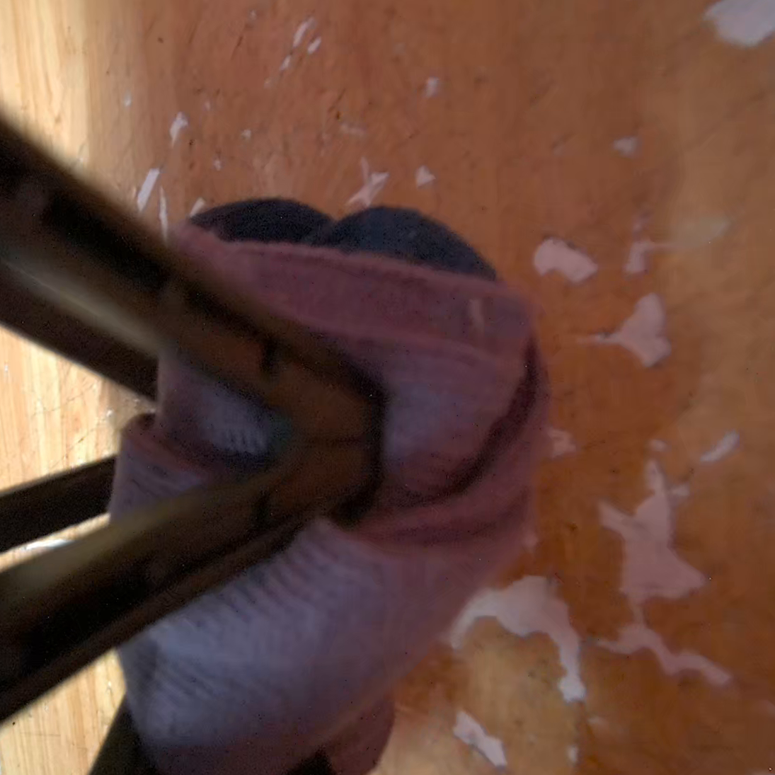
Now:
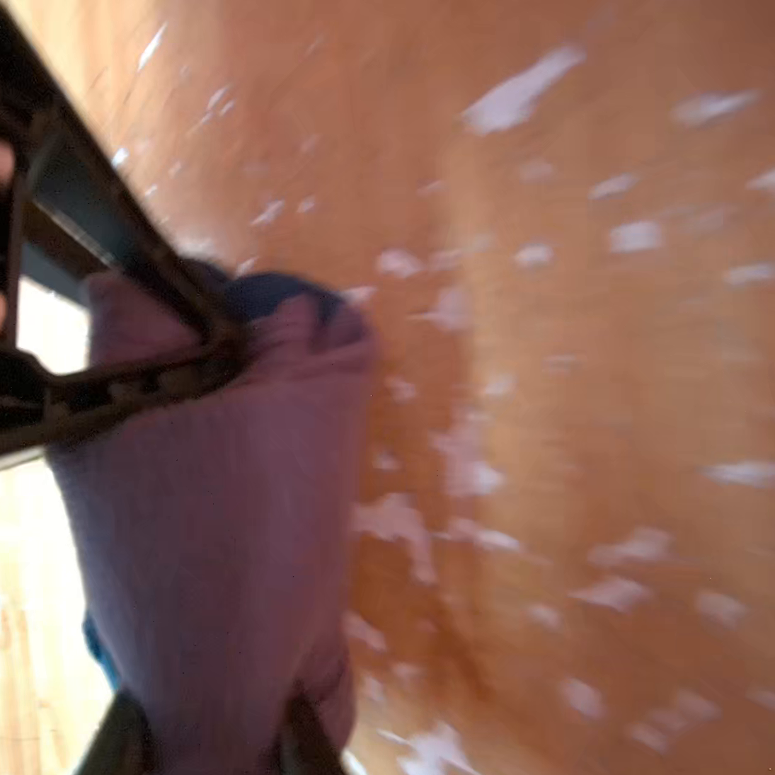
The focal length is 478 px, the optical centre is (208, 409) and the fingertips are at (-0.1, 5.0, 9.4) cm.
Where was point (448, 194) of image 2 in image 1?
[650, 155]
